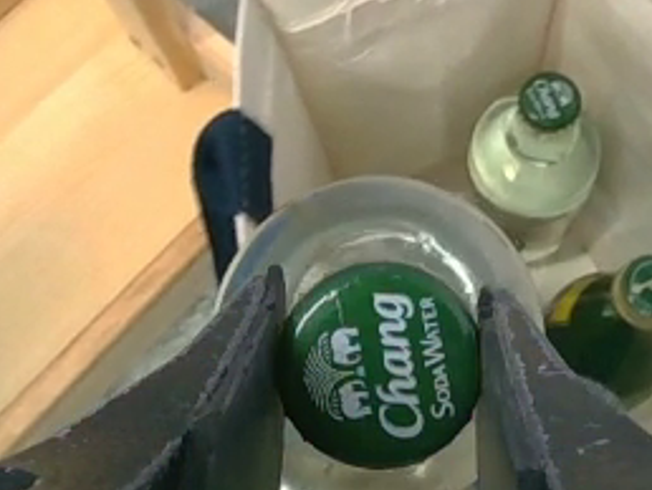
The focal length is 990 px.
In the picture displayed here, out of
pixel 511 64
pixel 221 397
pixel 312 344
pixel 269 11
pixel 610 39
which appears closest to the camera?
pixel 221 397

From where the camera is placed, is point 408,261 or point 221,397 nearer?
point 221,397

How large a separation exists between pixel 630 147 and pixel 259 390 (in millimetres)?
379

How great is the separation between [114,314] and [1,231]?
0.115 m

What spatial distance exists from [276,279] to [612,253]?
0.415 metres

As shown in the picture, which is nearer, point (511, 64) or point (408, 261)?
point (408, 261)

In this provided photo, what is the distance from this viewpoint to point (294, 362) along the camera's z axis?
13.0cm

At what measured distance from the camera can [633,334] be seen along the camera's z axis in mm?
404

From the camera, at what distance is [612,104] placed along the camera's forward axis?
0.445 m

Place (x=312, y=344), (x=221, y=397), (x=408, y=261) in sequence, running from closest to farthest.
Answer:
1. (x=221, y=397)
2. (x=312, y=344)
3. (x=408, y=261)

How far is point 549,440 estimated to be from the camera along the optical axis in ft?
0.302

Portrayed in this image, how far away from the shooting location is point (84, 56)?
62.5 cm

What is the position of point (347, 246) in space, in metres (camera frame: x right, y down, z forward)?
(0.004, 0.000, 0.164)

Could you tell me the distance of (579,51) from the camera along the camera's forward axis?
436 mm

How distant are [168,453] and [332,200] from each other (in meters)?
0.096

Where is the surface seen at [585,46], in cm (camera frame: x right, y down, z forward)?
(11.5, -8.8, 42.8)

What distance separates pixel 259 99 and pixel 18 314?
28.7 centimetres

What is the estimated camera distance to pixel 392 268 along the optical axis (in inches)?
5.41

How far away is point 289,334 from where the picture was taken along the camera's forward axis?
0.134 m

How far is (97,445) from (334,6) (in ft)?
0.995

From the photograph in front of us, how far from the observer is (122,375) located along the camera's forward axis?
1.860 ft

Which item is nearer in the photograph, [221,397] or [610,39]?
[221,397]

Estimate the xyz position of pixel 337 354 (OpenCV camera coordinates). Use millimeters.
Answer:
(2, 12, 112)
